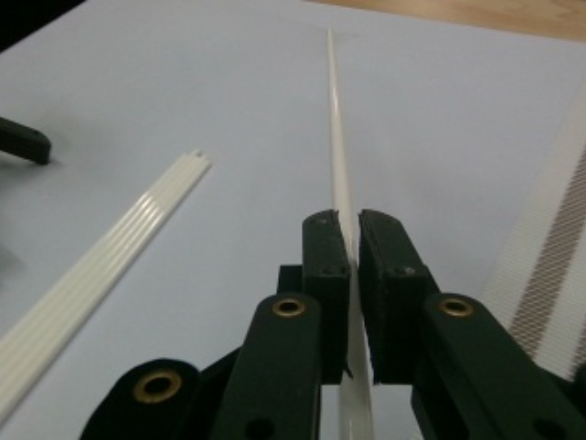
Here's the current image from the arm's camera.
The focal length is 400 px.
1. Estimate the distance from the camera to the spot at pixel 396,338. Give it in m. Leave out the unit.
0.076
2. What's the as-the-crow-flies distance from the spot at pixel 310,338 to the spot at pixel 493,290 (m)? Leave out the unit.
0.126
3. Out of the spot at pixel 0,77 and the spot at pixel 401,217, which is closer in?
spot at pixel 401,217
